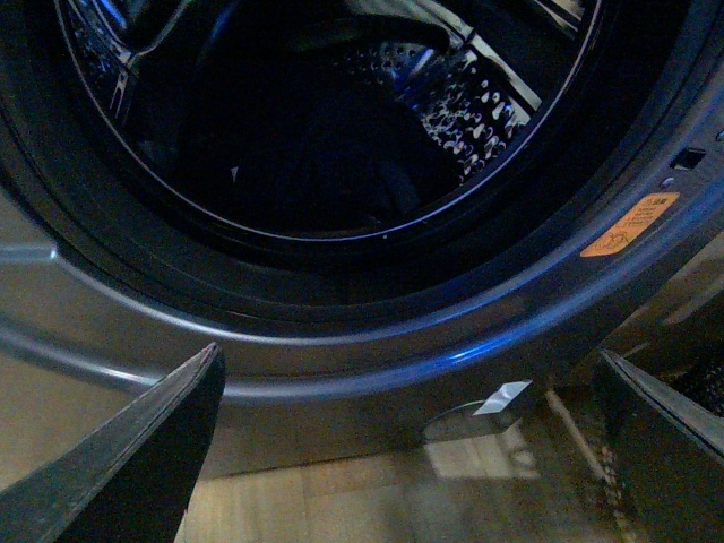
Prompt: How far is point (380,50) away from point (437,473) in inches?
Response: approx 23.4 inches

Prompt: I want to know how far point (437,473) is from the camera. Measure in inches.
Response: Its depth is about 23.3 inches.

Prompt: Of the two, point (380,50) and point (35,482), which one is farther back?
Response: Point (380,50) sits farther back.

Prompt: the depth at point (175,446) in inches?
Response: Estimated at 3.1 inches.

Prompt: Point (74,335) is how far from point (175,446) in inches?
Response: 8.5 inches or so.

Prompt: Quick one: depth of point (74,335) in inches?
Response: About 10.0 inches.

